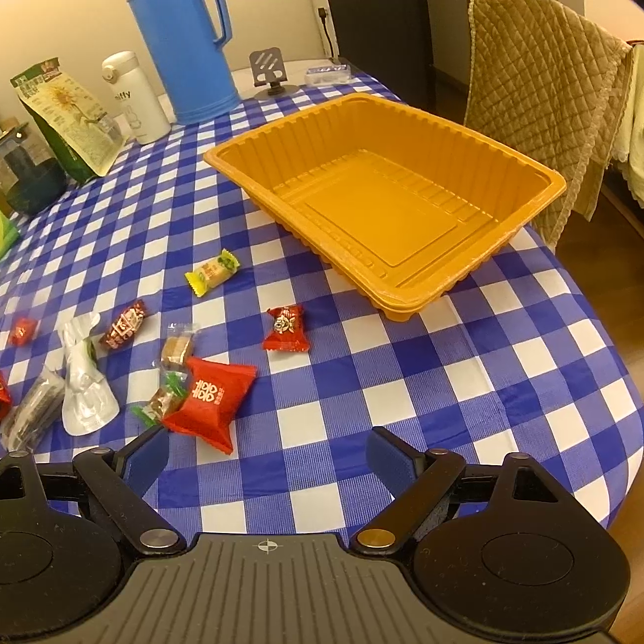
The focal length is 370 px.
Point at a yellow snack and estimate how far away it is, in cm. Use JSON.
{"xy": [222, 267], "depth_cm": 31.3}
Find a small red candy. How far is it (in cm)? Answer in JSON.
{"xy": [219, 388], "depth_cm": 23.3}
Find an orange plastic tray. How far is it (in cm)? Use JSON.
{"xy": [404, 197], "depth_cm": 32.9}
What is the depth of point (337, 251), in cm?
21.5
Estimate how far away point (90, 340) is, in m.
0.29
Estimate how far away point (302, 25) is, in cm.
93.2
